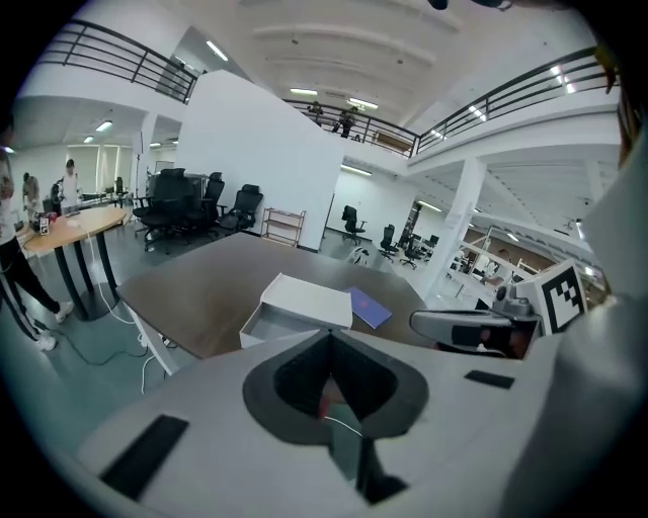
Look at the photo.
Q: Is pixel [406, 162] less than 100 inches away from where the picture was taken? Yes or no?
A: No.
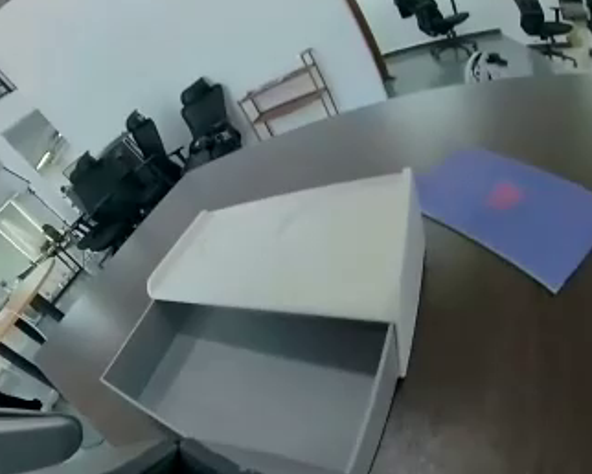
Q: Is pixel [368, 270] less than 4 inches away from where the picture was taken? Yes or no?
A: No.
